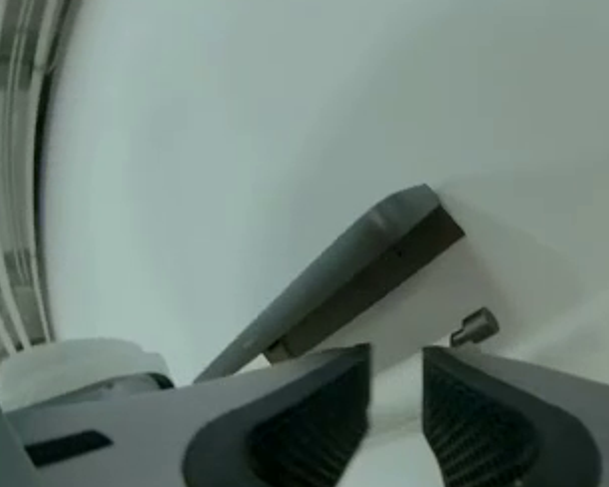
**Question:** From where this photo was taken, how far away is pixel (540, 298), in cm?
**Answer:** 17.8 centimetres

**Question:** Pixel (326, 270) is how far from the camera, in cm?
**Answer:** 17.1 centimetres

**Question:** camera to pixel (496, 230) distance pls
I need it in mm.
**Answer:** 191 millimetres

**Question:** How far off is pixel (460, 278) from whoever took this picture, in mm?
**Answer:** 217 millimetres

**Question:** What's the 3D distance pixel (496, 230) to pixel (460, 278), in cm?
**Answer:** 4.9 centimetres

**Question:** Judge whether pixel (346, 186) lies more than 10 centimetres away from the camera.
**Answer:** Yes

